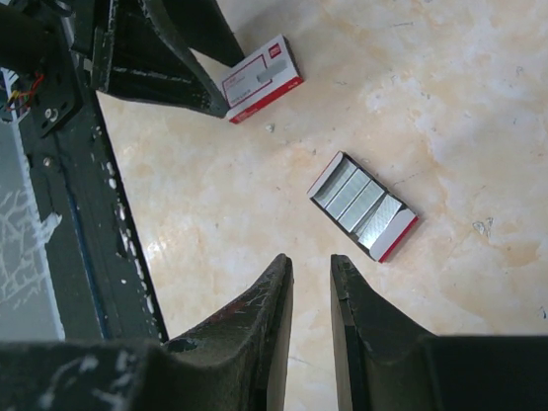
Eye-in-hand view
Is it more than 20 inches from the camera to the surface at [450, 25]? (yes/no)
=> no
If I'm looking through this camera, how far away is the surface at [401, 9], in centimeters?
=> About 28.2 centimeters.
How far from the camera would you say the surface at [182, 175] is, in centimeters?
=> It's about 38.1 centimeters away.
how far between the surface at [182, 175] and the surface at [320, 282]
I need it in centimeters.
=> I get 16.0 centimeters.
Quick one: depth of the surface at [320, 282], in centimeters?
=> About 29.7 centimeters.
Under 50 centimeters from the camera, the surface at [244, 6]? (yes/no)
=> yes
